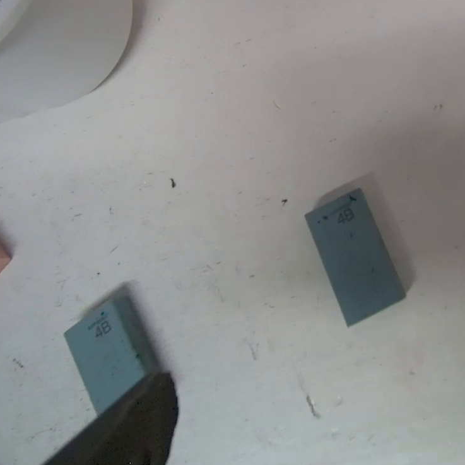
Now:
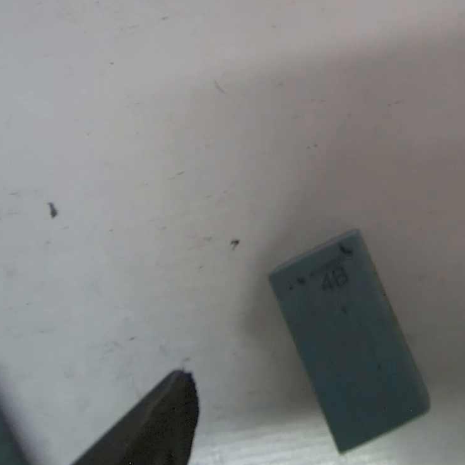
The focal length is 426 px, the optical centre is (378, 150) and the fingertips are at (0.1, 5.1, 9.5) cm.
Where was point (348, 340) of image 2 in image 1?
[353, 253]
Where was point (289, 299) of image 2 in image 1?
[317, 229]
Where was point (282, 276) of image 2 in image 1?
[313, 215]
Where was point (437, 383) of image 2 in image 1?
[411, 281]
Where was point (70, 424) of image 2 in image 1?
[178, 319]
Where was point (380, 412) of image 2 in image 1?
[374, 299]
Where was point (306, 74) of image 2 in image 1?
[329, 96]
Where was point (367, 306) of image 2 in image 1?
[365, 233]
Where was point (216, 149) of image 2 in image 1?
[273, 143]
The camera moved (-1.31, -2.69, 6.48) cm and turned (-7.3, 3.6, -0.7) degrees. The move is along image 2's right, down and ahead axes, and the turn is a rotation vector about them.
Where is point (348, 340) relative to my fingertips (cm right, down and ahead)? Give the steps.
Match in image 1: (353, 253)
Lens distortion: small
Corrected for the turn = (353, 253) rotated by (7.3, -3.6, 0.7) degrees = (326, 197)
Parallax in y = 197 - 340 = -143 px
Pixels from centre = 197 - 150 = 47 px
Depth = (focal length · move down - pixels from centre · move ahead) / parallax = (426 · (-2.69) - 47 · 6.48) / (-143) = (-1145.94 - 304.56) / (-143) = -1450.5 / (-143) = 10.1 cm
Right of the camera ≈ -0.7 cm
Down from the camera ≈ 4.3 cm
Offset = (right, down, depth) - fingertips = (-0.7, 4.3, 10.1) - (0.1, 5.1, 9.5) = (-0.8, -0.8, 0.6) cm
Between the fingers? maybe
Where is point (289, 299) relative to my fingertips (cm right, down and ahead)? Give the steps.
Match in image 1: (317, 229)
Lens distortion: small
Corrected for the turn = (317, 229) rotated by (7.3, -3.6, 0.7) degrees = (290, 173)
Parallax in y = 173 - 299 = -126 px
Pixels from centre = 173 - 150 = 23 px
Depth = (focal length · move down - pixels from centre · move ahead) / parallax = (426 · (-2.69) - 23 · 6.48) / (-126) = (-1145.94 - 149.04) / (-126) = -1294.98 / (-126) = 10.3 cm
Right of the camera ≈ -2.2 cm
Down from the camera ≈ 3.4 cm
Offset = (right, down, depth) - fingertips = (-2.2, 3.4, 10.3) - (0.1, 5.1, 9.5) = (-2.3, -1.7, 0.8) cm
Between the fingers? maybe
